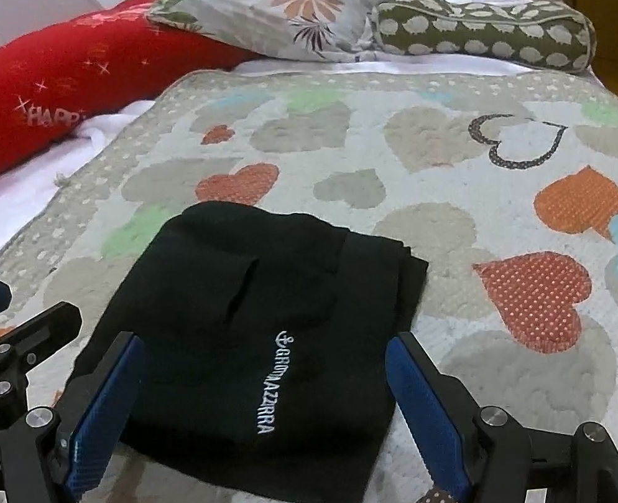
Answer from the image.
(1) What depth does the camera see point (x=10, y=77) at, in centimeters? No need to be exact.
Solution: Estimated at 52 cm.
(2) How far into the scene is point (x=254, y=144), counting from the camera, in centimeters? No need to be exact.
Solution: Somewhere near 46 cm.
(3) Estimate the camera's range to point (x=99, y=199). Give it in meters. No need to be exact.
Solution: About 0.43 m.
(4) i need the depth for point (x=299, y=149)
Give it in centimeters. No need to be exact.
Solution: Somewhere near 43 cm.
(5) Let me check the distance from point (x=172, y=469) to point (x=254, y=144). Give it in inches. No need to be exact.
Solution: I get 15 in.
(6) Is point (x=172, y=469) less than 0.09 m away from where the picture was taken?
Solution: Nope
